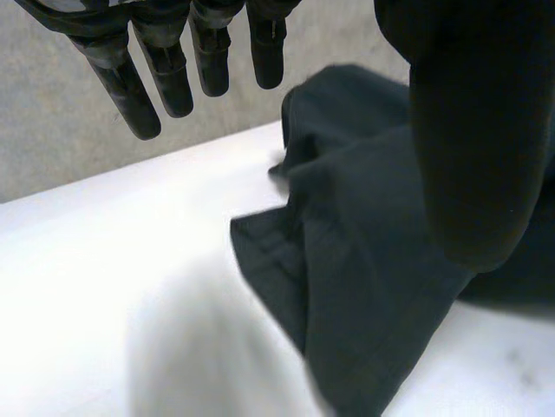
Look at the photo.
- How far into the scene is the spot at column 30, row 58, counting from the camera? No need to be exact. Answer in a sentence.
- It's about 543 millimetres away.
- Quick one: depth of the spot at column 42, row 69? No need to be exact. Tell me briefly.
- Approximately 555 millimetres.
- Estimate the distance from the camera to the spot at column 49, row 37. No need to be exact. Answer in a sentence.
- I'd say 540 millimetres.
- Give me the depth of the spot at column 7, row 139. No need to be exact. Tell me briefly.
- 576 millimetres, roughly.
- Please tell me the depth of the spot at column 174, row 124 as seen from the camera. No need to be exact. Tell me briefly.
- Somewhere near 654 millimetres.
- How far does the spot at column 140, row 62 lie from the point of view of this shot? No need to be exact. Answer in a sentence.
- It's about 601 millimetres away.
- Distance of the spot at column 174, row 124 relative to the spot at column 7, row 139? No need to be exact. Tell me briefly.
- Somewhere around 278 millimetres.
